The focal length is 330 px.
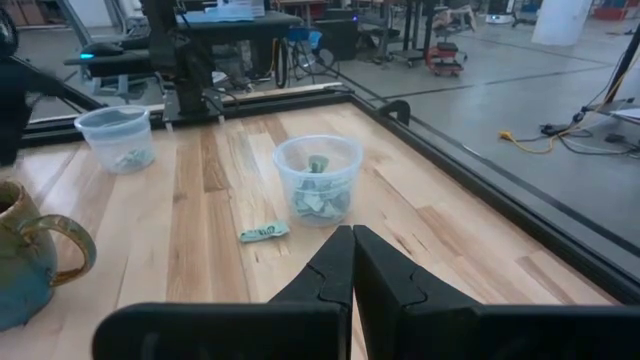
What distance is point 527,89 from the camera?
141.50 inches

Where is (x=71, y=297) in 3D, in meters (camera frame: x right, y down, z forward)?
(-0.250, 0.116, 0.321)

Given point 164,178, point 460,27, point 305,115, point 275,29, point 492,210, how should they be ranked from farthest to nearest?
1. point 460,27
2. point 275,29
3. point 305,115
4. point 164,178
5. point 492,210

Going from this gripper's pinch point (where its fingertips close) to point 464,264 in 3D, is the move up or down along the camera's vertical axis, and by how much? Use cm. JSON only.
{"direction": "down", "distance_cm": 7.1}

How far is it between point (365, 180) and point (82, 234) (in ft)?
1.150

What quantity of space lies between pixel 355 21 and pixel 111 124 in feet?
14.484

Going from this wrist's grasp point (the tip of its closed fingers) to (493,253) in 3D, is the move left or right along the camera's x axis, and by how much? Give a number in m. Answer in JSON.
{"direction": "right", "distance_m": 0.181}

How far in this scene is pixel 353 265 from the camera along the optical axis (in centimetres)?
7.7

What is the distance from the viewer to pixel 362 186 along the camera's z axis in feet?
1.573

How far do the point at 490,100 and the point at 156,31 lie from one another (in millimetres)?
3452

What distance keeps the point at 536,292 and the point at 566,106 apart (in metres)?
3.657

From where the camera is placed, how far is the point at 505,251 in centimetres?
36.1

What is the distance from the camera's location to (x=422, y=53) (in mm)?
4407

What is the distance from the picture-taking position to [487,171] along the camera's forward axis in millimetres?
2179

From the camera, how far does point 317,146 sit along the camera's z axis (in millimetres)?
429

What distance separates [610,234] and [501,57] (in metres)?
3.834

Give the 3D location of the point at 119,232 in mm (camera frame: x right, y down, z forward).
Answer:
(-253, 64, 403)

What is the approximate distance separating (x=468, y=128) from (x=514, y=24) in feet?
12.782

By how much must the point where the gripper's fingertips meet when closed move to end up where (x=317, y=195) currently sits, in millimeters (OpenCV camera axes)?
(-15, -2, 261)

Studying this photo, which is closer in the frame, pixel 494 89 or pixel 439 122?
pixel 439 122

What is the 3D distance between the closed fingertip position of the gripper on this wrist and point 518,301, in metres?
0.281

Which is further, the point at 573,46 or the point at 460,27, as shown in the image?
the point at 573,46

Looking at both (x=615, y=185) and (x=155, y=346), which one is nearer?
(x=155, y=346)

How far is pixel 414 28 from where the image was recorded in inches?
175.83

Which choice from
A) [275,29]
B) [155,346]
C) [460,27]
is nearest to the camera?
[155,346]

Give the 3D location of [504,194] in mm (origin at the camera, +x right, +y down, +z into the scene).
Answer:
(240, 18, 424)

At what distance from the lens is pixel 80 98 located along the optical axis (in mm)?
617
